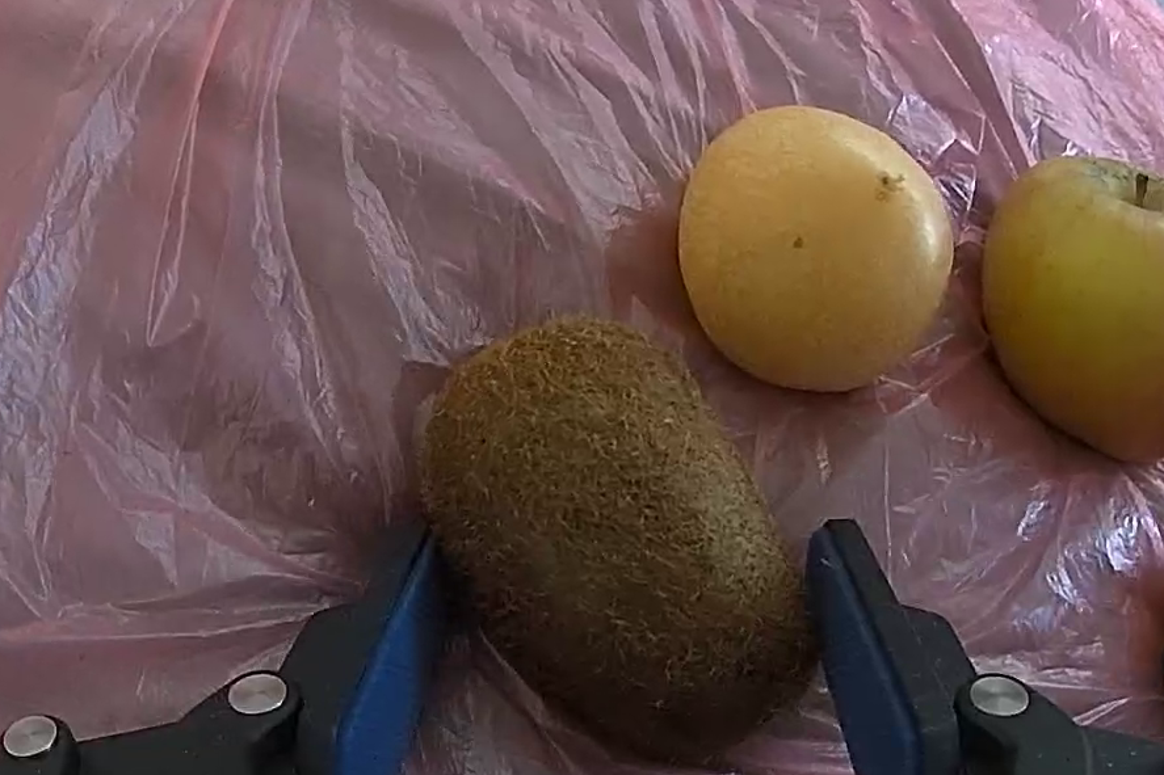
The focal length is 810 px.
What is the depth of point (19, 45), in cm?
11.2
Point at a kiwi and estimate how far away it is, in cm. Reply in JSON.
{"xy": [613, 536], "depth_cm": 9.5}
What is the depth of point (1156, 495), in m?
0.156
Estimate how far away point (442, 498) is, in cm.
10.3
